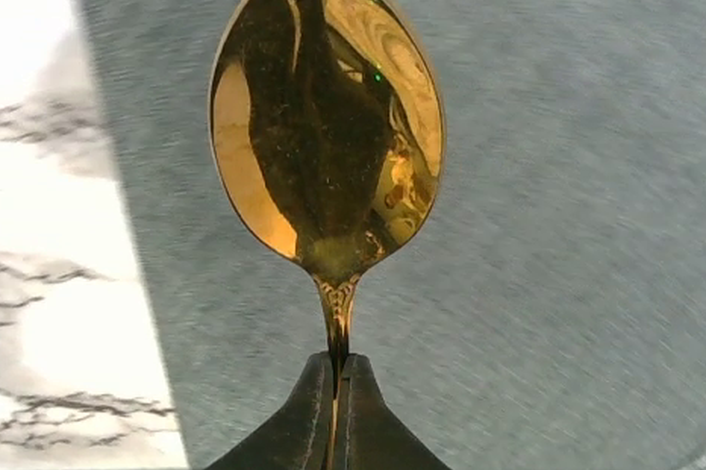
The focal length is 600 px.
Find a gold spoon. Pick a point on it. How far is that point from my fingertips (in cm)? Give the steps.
Where the fingertips would meet: pixel (341, 367), depth ≈ 14.9 cm
Gold spoon: pixel (326, 106), depth ≈ 9.4 cm
Forward = object depth - fingertip depth = 9.4 - 14.9 = -5.5 cm
Right of the fingertips ≈ 0.0 cm
Down from the fingertips ≈ -4.8 cm
Total distance = √(forward² + right² + down²) = √((-5.5)² + 0.0² + (-4.8)²) = 7.3 cm
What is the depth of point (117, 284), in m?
0.183
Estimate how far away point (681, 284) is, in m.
0.222
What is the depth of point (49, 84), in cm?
15.5
